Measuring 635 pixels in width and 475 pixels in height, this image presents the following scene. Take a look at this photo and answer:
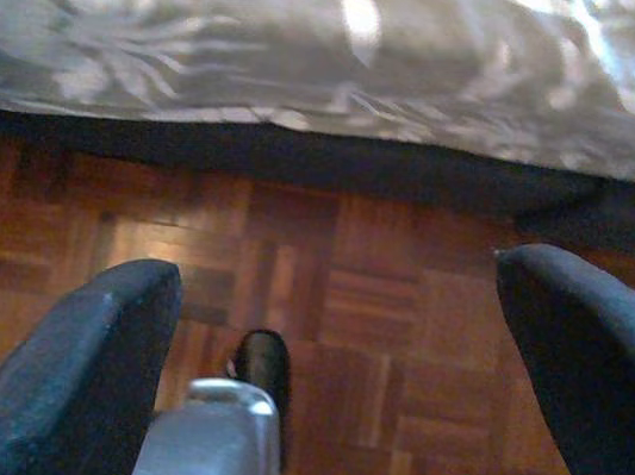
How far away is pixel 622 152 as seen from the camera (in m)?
0.398

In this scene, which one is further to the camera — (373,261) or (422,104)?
(373,261)

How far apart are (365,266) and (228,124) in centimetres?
31.3

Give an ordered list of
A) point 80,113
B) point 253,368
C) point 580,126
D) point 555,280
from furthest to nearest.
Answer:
point 253,368, point 80,113, point 580,126, point 555,280

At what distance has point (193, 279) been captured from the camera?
67.6cm

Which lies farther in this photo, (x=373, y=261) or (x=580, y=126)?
(x=373, y=261)

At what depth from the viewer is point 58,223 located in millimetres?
670

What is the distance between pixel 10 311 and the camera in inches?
26.33

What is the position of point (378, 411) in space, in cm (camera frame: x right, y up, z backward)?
(8.7, -24.8, -68.1)

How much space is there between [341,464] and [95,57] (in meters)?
0.589

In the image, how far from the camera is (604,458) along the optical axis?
0.068 meters

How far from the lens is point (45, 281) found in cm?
67.0

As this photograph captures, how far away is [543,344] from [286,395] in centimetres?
59.5

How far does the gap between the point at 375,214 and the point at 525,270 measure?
596 mm

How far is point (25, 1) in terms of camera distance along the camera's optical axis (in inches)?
12.27

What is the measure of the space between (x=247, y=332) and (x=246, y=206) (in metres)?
0.177

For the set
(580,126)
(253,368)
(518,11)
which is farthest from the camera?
(253,368)

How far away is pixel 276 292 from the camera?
67.9 centimetres

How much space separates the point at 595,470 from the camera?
7.0 cm

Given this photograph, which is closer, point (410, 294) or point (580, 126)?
point (580, 126)

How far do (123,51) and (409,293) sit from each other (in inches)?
18.89

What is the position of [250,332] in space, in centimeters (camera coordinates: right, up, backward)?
(-9.2, -13.2, -66.5)

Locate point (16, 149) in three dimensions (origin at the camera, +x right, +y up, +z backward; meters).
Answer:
(-0.411, 0.120, -0.666)
